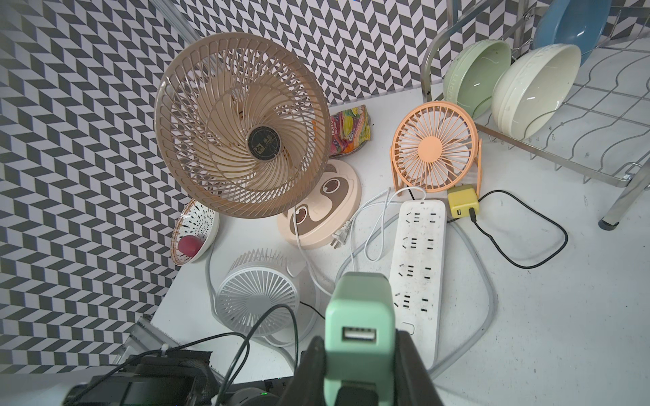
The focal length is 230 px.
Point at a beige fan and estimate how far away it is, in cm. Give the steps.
Position in the image: (244, 133)
Edge pixels: (156, 130), (328, 120)
Size in pixels = √((328 - 156)² + (130 - 120)²) = 172 px
Actual size ≈ 24.5 cm
Distance = focal length × actual size / size in pixels = 230 × 24.5 / 172 = 32.8 cm
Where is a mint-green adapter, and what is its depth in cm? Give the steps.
Position in the image: (360, 315)
Edge pixels: (324, 338), (394, 340)
Size in pixels = √((394 - 324)² + (340 - 338)²) = 70 px
Actual size ≈ 2.4 cm
Distance = focal length × actual size / size in pixels = 230 × 2.4 / 70 = 7.9 cm
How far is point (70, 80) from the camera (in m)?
0.482
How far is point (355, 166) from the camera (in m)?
0.505
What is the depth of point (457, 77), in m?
0.341
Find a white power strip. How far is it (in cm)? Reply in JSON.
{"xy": [416, 268], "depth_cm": 34.0}
